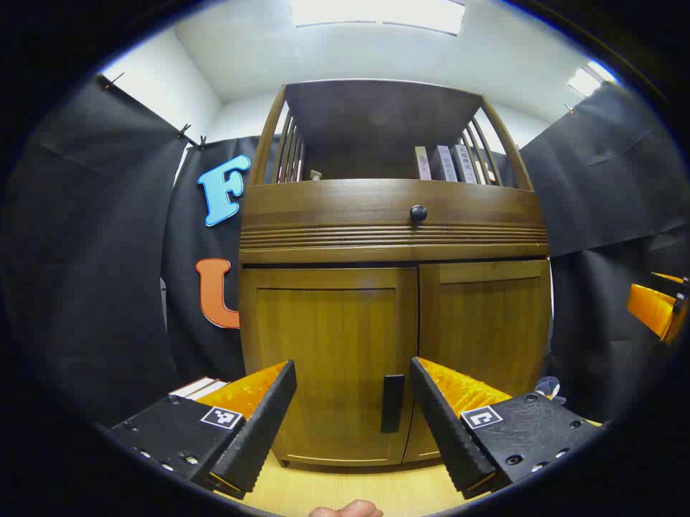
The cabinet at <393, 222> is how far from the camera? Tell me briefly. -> About 33.3 cm from the camera.
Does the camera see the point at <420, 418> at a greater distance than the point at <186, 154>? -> nope
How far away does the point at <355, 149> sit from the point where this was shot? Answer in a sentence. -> I'd estimate 75.3 cm.
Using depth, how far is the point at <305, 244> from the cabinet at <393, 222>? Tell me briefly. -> ~13.5 cm
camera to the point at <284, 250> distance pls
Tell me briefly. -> Somewhere near 32.9 cm.
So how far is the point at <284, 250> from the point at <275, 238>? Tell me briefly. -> Looks like 2.7 cm.
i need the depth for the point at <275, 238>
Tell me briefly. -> Roughly 33.6 cm from the viewpoint.
